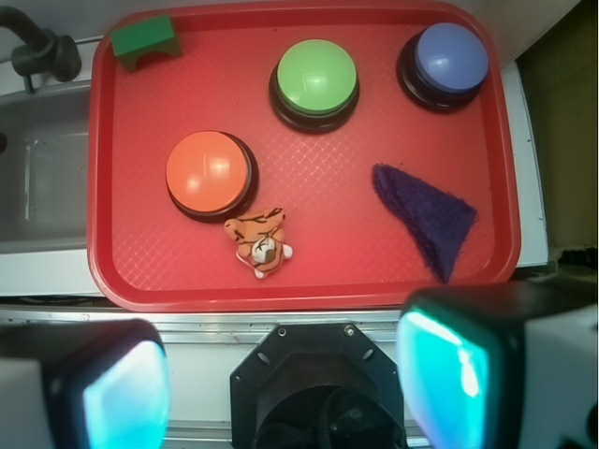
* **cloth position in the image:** [426, 215]
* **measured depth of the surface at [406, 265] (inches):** 11.8
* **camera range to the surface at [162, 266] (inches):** 11.8
